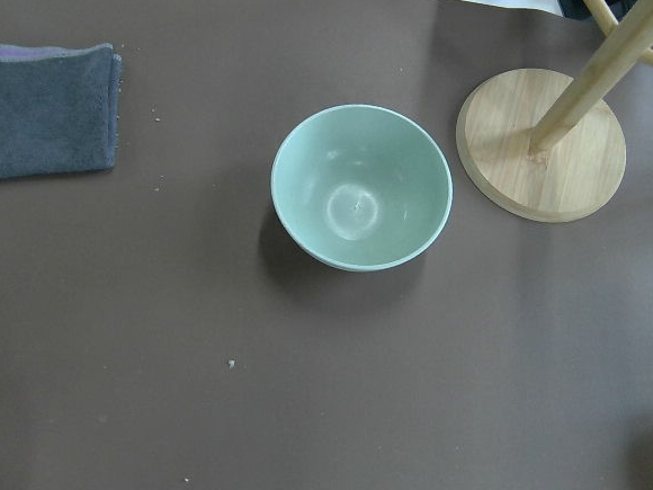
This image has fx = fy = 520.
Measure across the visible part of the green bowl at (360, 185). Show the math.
True size ≈ 13.3 cm
Edge pixels: (271, 188), (452, 188)
Apparent size = 452 - 271 = 181 px
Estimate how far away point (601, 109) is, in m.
0.471
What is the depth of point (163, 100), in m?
0.466
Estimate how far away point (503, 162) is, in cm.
44.7
